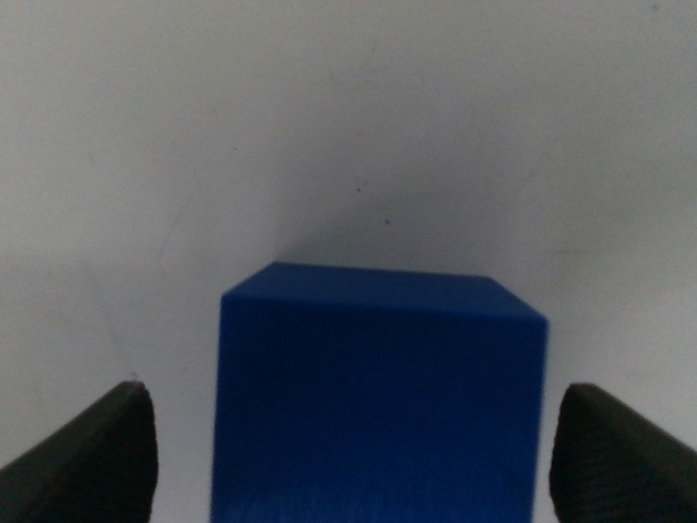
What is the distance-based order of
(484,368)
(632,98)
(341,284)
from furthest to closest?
(632,98), (341,284), (484,368)

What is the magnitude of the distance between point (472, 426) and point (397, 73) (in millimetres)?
83

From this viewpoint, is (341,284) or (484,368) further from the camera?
(341,284)

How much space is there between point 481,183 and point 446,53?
1.20 inches

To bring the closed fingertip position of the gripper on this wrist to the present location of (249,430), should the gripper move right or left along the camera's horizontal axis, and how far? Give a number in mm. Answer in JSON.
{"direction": "left", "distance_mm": 17}

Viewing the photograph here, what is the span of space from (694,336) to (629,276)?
20 millimetres

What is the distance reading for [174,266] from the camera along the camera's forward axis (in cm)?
15.6

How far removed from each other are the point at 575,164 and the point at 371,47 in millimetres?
53

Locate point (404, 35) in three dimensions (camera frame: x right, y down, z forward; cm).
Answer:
(1.3, -5.1, 15.0)

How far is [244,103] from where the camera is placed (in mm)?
152

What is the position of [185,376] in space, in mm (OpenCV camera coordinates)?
(-40, 28, 158)

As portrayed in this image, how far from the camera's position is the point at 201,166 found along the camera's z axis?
154 mm

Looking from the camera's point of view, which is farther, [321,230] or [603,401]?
[321,230]

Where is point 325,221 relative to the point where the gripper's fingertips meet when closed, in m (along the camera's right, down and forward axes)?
(-0.006, -0.041, 0.035)

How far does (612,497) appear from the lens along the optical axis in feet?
0.324

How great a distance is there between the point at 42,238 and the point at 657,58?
14.8 centimetres

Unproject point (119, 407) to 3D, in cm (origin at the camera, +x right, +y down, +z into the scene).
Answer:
(-3.6, 2.3, 10.3)

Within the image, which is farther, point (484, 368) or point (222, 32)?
point (222, 32)

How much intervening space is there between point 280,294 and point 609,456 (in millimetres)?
56

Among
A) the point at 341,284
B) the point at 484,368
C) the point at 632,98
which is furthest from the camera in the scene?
the point at 632,98

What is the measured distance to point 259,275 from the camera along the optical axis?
0.473ft

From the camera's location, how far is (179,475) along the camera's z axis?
16.1 centimetres

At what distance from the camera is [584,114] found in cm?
15.0

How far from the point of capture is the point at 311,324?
0.348ft

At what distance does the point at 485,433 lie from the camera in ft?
0.350

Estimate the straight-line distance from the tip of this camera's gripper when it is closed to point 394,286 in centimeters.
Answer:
2.9

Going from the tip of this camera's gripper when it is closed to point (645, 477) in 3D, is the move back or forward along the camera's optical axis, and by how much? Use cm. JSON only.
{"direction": "back", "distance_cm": 2.9}
